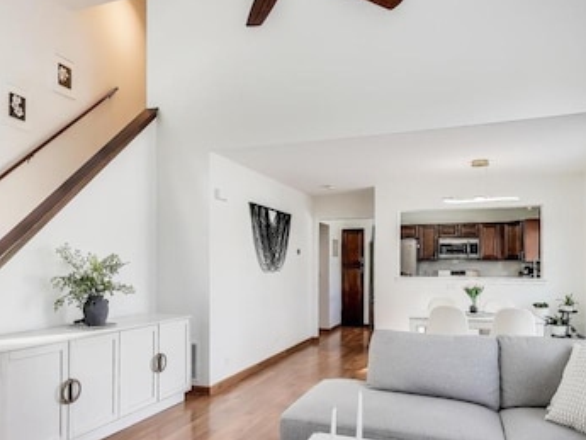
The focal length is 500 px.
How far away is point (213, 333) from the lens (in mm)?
4783

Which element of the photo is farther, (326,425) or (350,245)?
(350,245)

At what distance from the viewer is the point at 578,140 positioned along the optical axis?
4.31m

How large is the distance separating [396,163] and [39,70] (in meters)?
3.86

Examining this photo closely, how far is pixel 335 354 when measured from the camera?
677 cm

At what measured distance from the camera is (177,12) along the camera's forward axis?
490cm

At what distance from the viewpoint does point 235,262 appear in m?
5.28

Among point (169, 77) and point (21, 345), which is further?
point (169, 77)

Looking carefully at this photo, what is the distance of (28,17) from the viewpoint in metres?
5.04

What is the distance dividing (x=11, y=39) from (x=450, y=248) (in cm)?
538

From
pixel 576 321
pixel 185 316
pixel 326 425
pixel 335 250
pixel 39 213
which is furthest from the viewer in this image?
pixel 335 250

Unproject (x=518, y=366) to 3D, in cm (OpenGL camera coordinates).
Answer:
(134, -87, -303)

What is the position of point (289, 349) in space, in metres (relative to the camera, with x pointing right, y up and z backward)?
(-0.06, -1.75, -6.77)

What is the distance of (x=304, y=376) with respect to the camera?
5.49 m

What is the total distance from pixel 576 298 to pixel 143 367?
15.6 ft

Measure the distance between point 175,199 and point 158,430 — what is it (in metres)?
2.19

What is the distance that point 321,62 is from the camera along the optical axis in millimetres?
4272

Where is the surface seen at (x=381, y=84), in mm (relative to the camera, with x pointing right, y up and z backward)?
(701, 1087, -4096)

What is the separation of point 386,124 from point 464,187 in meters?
2.58

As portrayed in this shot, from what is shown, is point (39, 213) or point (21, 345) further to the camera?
point (39, 213)

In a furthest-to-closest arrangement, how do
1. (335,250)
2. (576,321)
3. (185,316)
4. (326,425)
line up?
(335,250)
(576,321)
(185,316)
(326,425)

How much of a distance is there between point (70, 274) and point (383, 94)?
9.36 ft

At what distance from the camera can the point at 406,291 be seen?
6.41 meters
